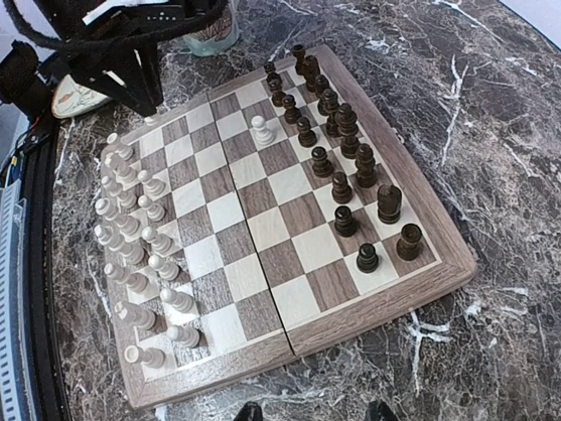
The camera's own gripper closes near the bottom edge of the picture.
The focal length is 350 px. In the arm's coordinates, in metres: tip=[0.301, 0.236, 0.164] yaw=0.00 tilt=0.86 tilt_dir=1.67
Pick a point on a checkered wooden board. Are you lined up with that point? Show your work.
Checkered wooden board: at (276, 284)
Going straight down, the gripper lands at: (341, 397)
Gap right in the picture ~ -0.043 m
Gap up in the picture ~ 0.081 m
Picture right, in the arm's axes = (cos(yaw), sin(yaw)) = (cos(0.00), sin(0.00)) = (1.000, 0.000)
Picture up, in the arm's axes = (-sin(yaw), cos(yaw)) = (0.000, 1.000)
Move = gap right * picture right + gap up * picture up = -0.043 * (1.000, 0.000) + 0.081 * (0.000, 1.000) = (-0.043, 0.081) m
Goal = tip + move = (0.301, 0.236) + (-0.043, 0.081) = (0.258, 0.317) m
Distance to move = sqrt((-0.043)**2 + 0.081**2) = 0.092 m
Lined up (within 0.02 m)? 0.092 >= 0.02, so no
